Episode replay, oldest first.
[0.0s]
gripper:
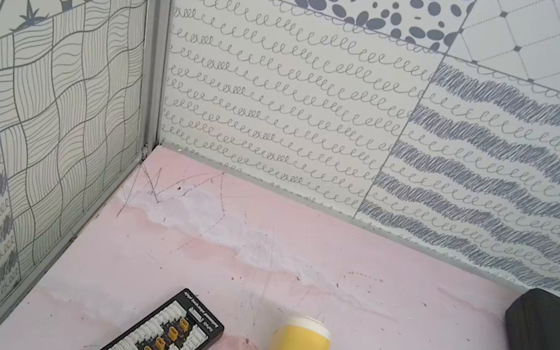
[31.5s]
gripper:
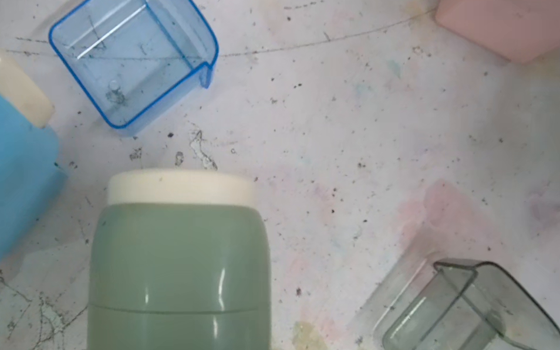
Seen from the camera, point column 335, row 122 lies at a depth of 8.3 in.
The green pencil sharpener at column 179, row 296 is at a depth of 3.8 in.
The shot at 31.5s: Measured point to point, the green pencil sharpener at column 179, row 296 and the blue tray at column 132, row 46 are 5.3 in apart.
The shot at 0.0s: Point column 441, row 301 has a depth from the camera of 24.2 in.
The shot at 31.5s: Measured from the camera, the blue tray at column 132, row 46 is 7.4 in away.
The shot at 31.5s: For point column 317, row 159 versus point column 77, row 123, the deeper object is point column 317, row 159.
